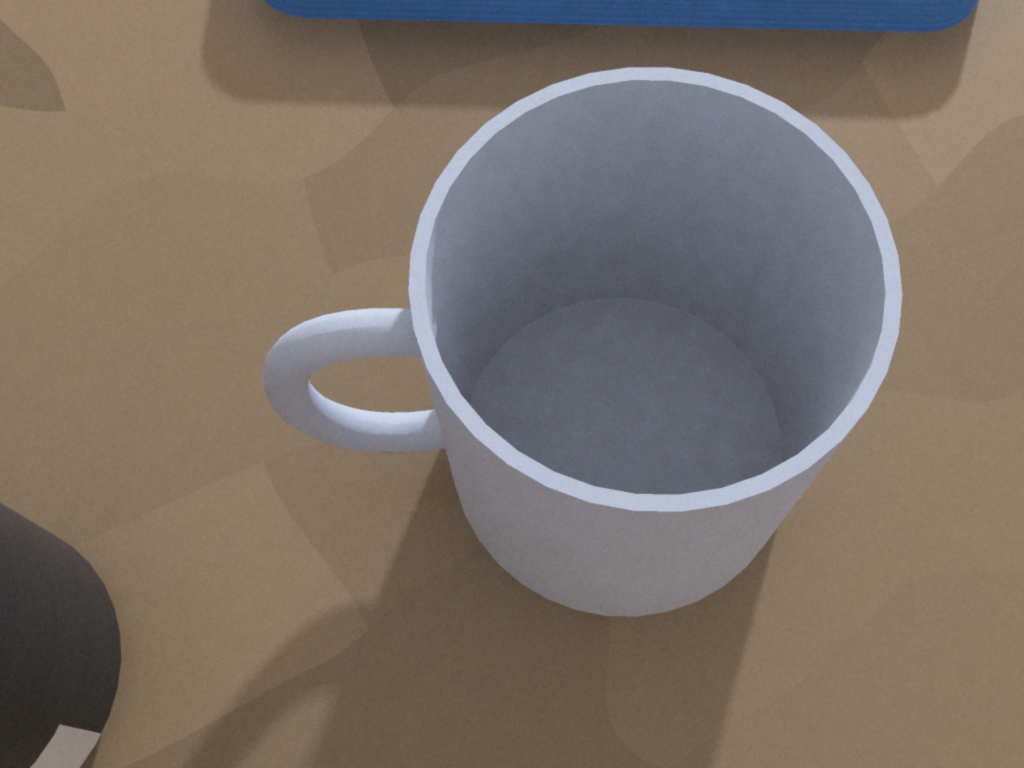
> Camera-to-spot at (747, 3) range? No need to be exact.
Looks like 35 cm.
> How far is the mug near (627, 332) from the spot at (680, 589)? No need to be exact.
Just about 8 cm.
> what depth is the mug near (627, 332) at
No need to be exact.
About 32 cm.
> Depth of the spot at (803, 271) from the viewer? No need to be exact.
About 26 cm.
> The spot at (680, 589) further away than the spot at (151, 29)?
No
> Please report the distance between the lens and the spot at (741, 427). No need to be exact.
It's roughly 31 cm from the lens.
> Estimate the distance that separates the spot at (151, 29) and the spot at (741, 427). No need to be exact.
About 22 cm, straight-line.
